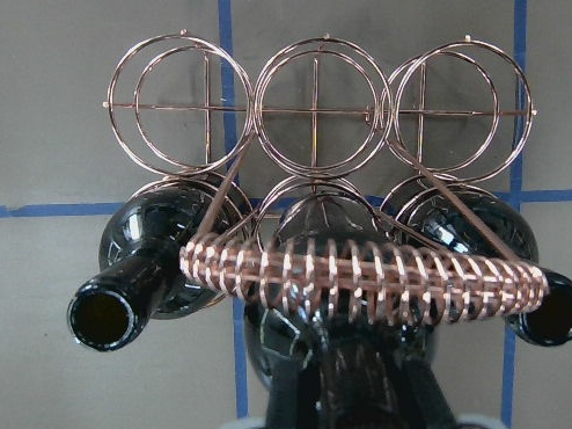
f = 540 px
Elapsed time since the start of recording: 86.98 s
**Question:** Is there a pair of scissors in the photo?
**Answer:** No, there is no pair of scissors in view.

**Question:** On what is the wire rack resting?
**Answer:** The wire rack is resting on a grey surface marked with blue lines.

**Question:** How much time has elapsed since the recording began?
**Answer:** The elapsed time since the recording began is 86.98 s.

**Question:** Range to the point at <152, 81>?
**Answer:** 435 mm

**Question:** Could you estimate how far the coiled handle @ <366, 276> is from the camera?
**Answer:** 130 mm

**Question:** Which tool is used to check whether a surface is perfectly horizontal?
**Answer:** A spirit level

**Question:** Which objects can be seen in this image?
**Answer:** Dark bottles, a copper-coloured wire rack, blue lines and a gripper

**Question:** How far does the camera sit from the point at <185, 97>?
**Answer:** 436 mm

